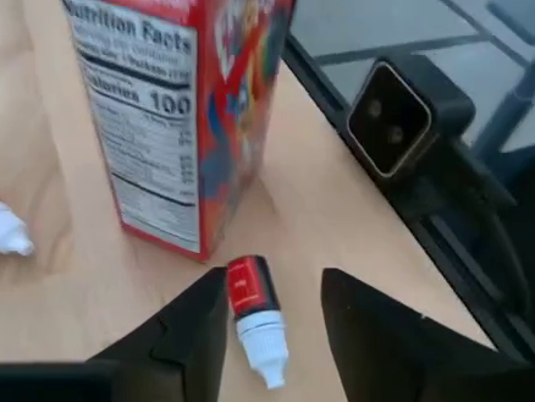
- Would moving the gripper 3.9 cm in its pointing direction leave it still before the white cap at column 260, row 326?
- no
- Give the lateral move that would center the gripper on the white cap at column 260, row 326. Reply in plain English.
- 0.3 cm to the left to line up with the white cap at column 260, row 326.
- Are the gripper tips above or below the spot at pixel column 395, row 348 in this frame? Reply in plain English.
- The gripper tips appear above the spot at pixel column 395, row 348 in the frame.
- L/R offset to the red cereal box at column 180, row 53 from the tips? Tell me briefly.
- Should be 2.4 cm to the left.
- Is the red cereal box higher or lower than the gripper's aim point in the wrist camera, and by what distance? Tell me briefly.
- 6.0 cm up in the tool frame.
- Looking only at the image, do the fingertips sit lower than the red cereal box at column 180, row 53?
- Yes.
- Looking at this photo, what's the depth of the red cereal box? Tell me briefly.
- 8.9 cm, roughly.
